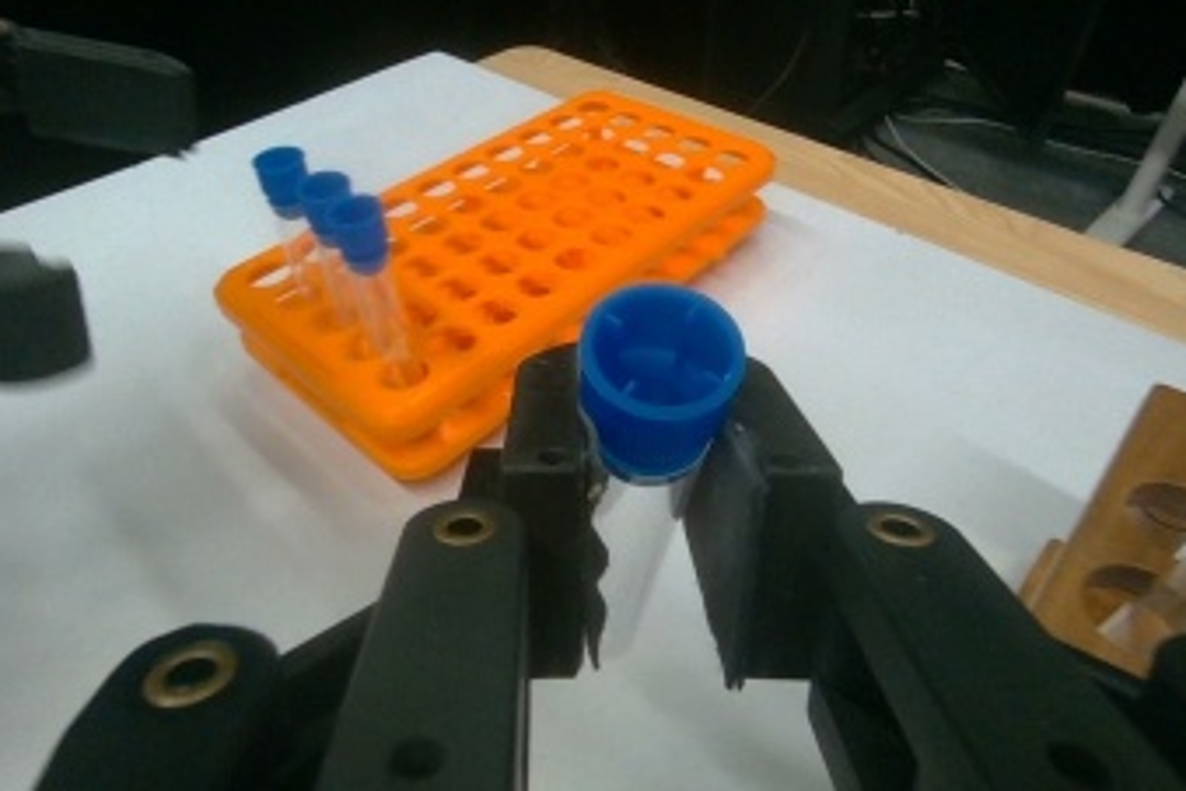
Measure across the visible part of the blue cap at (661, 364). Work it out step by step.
Real size ≈ 2.2 cm
Edges: (661, 285), (661, 481)
Apparent size = 481 − 285 = 196 px
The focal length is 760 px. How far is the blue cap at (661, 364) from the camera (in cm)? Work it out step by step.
Depth = focal length × real size / apparent size = 760 × 2.2 / 196 = 8.5 cm
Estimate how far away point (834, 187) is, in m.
0.47
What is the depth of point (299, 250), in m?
0.25
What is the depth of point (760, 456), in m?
0.07
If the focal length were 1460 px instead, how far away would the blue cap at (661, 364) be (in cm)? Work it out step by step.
Depth = focal length × real size / apparent size = 1460 × 2.2 / 196 = 16.4 cm
